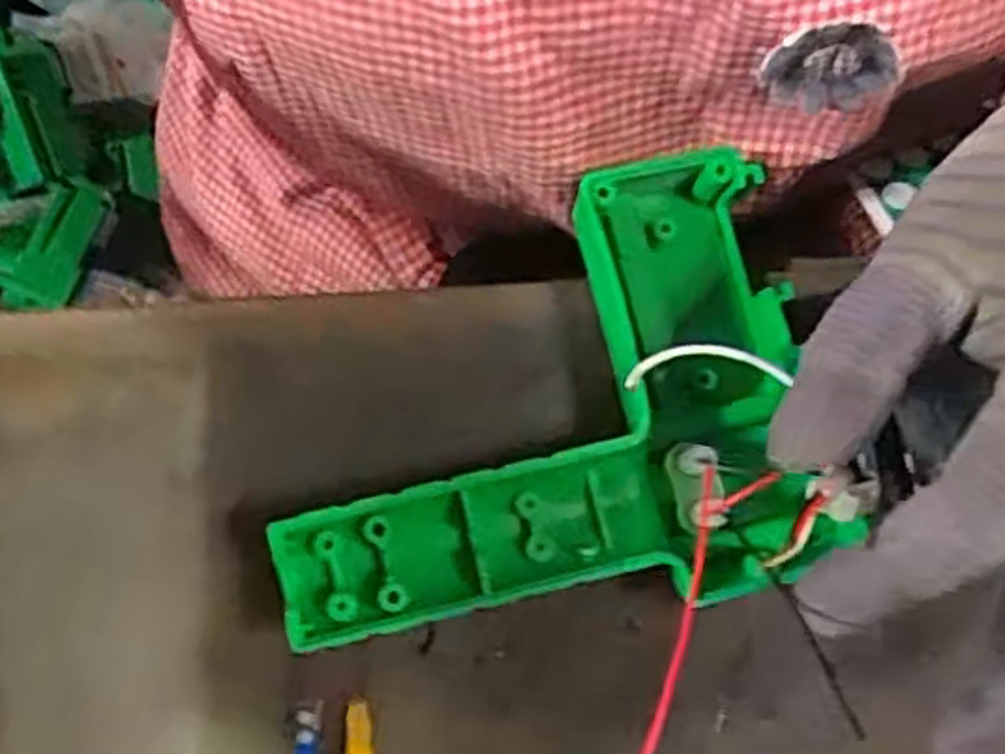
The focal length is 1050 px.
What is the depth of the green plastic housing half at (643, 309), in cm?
28.5
